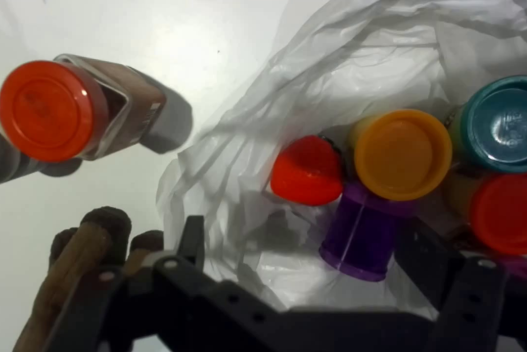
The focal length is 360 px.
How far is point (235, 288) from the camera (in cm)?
9.6
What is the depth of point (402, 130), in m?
0.20
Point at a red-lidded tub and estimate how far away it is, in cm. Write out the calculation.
Location: (514, 213)
Edge pixels: (494, 174), (494, 249)
Apparent span = 249 − 174 = 75 px
Real span ≈ 4.4 cm
Depth = focal length × real span / apparent span = 360 × 4.4 / 75 = 21.1 cm
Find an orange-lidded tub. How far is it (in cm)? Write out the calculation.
Location: (401, 154)
Edge pixels: (354, 164), (452, 146)
Apparent span = √((452 − 354)² + (164 − 146)²) = 100 px
Real span ≈ 5.3 cm
Depth = focal length × real span / apparent span = 360 × 5.3 / 100 = 19.1 cm
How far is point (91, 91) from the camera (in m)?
0.15
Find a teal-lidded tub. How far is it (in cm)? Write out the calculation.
Location: (509, 122)
Edge pixels: (497, 79), (497, 172)
Apparent span = 172 − 79 = 93 px
Real span ≈ 4.9 cm
Depth = focal length × real span / apparent span = 360 × 4.9 / 93 = 19.0 cm
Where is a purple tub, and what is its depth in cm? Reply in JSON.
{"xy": [362, 235], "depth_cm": 22.8}
